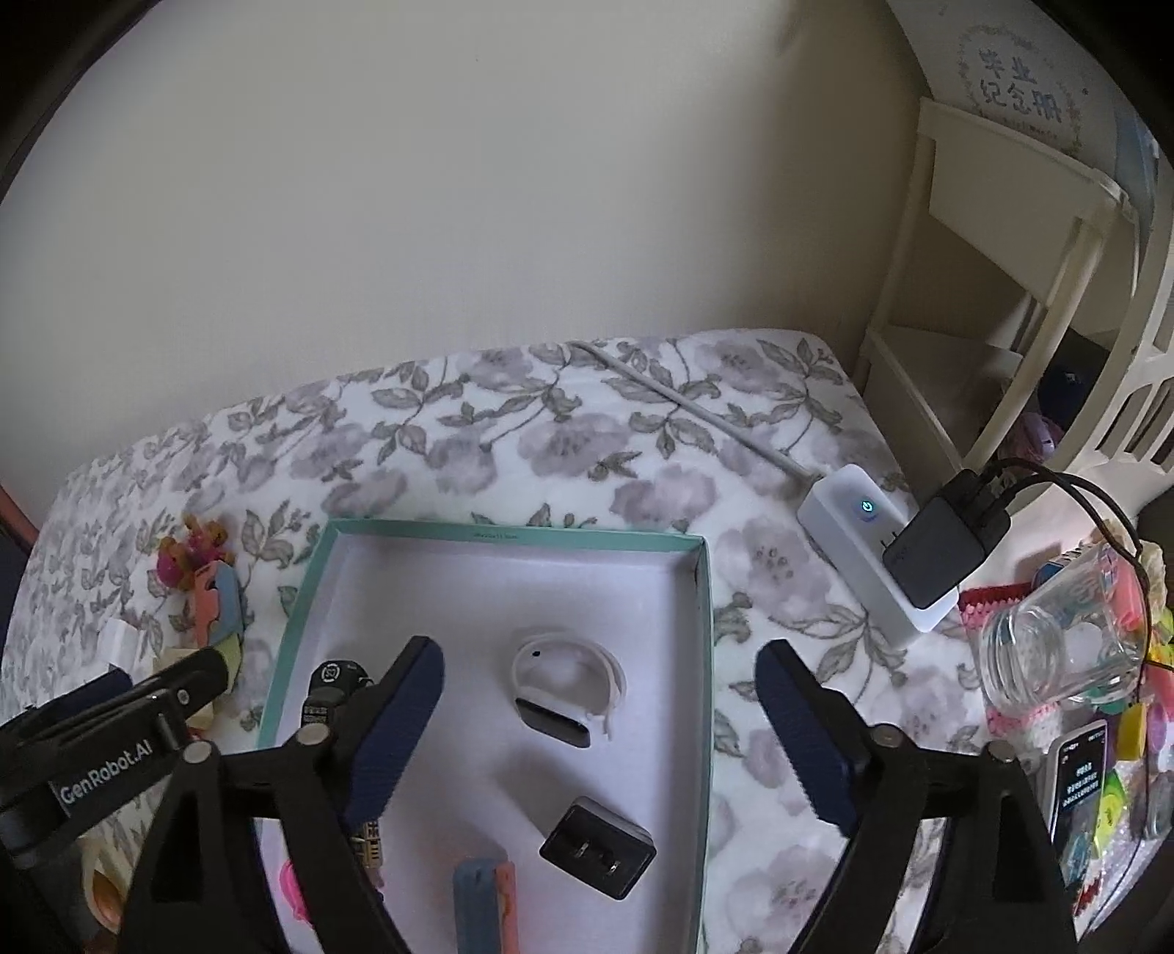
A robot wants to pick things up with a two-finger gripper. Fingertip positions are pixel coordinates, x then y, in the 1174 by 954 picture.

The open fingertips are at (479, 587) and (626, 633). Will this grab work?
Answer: No

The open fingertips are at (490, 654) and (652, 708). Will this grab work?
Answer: Yes

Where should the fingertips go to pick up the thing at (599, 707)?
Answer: [[499, 713], [635, 654]]

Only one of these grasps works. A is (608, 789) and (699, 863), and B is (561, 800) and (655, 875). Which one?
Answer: B

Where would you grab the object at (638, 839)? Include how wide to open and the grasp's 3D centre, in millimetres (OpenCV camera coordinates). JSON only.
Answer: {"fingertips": [[570, 886], [632, 798]], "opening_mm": 51, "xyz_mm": [3, 141, 158]}

